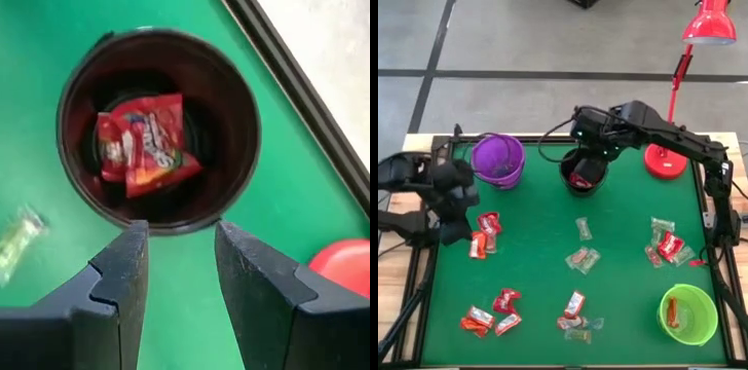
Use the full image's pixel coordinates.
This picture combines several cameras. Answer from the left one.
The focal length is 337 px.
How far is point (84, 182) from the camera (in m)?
0.250
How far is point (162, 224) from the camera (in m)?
0.255
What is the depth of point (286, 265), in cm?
7.4
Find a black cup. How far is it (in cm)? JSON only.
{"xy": [227, 133], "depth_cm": 29.2}
